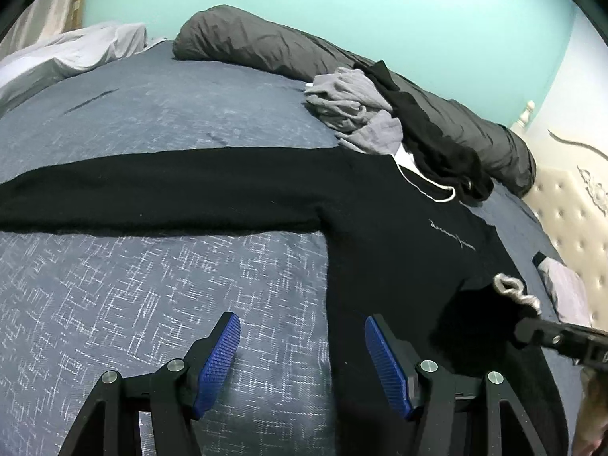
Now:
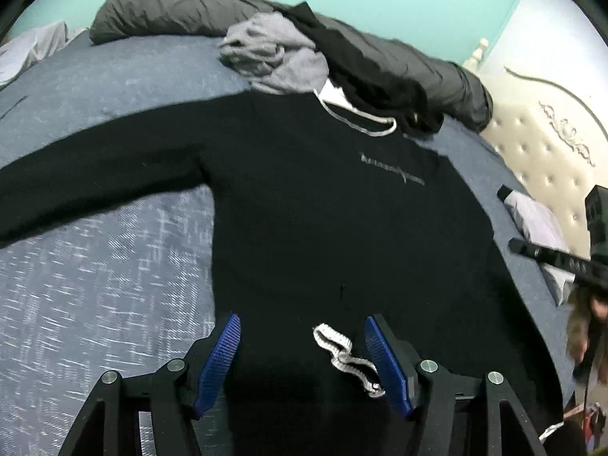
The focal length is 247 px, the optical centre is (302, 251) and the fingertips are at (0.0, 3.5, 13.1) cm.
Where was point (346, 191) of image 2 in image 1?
[421, 252]
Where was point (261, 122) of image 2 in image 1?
[358, 182]
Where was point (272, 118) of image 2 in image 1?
[365, 179]
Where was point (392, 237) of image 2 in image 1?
[452, 294]
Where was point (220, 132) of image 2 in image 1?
[329, 187]
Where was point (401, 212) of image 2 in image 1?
[459, 273]
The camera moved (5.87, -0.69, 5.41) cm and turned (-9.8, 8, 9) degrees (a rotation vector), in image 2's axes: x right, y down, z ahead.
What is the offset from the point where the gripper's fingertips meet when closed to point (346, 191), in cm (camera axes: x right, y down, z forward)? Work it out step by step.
In image 1: (421, 252)
Lens distortion: too large to triangulate
Depth ~ 23.7 cm
Right of the camera ~ 4.3 cm
Down from the camera ~ -5.9 cm
From the fingertips = (right, down, depth) - fingertips = (4.3, -5.9, 23.7) - (0.0, 3.5, 13.1) = (4.3, -9.4, 10.6) cm
Would the fingertips close on that exact spot? no
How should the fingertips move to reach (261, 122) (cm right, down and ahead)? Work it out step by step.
In image 1: (358, 182)
Lens distortion: too large to triangulate
Depth ~ 25.8 cm
Right of the camera ~ -4.8 cm
Down from the camera ~ -15.1 cm
From the fingertips = (right, down, depth) - fingertips = (-4.8, -15.1, 25.8) - (0.0, 3.5, 13.1) = (-4.8, -18.6, 12.7) cm
Would the fingertips close on that exact spot? no
